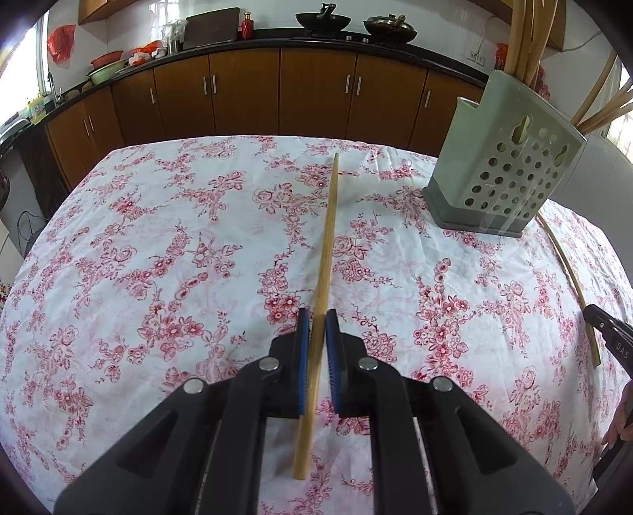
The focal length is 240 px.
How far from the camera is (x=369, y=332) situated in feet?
0.409

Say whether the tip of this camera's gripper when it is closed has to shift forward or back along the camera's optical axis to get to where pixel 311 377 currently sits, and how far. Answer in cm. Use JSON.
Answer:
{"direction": "back", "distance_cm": 2.5}

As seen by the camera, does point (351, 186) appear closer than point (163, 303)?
No

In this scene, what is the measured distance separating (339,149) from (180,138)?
1383 mm

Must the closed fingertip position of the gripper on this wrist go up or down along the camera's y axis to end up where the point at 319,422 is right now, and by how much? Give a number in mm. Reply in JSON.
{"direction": "down", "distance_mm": 41}

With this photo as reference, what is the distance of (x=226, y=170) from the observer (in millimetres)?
212

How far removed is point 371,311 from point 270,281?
0.060 metres

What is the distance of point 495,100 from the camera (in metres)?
0.097

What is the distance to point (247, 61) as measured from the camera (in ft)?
2.821

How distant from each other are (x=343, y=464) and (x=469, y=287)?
5.46 inches

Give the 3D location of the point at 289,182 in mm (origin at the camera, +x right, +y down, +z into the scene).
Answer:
(-22, -67, 204)

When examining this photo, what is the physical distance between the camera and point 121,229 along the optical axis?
0.510 feet

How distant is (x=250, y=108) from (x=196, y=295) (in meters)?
1.269

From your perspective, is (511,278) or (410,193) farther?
(410,193)

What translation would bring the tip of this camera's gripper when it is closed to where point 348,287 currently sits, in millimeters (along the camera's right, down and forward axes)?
(20, -18, 12)

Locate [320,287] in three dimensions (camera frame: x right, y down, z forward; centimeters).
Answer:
(0.3, 1.6, 13.6)

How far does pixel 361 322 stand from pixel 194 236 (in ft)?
0.409

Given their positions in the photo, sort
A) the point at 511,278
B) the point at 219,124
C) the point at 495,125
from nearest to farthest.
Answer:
the point at 495,125, the point at 511,278, the point at 219,124

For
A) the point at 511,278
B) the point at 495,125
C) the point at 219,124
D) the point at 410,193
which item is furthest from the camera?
the point at 219,124

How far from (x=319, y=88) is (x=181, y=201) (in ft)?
3.729

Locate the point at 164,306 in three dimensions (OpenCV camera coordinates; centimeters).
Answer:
(-8.9, 2.8, 12.2)

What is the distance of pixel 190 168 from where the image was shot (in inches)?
8.38

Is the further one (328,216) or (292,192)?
(292,192)

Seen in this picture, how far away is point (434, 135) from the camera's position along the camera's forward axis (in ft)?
3.718

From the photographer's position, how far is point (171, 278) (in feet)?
0.440

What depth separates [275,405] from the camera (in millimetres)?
63

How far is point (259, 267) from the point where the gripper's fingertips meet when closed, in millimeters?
47
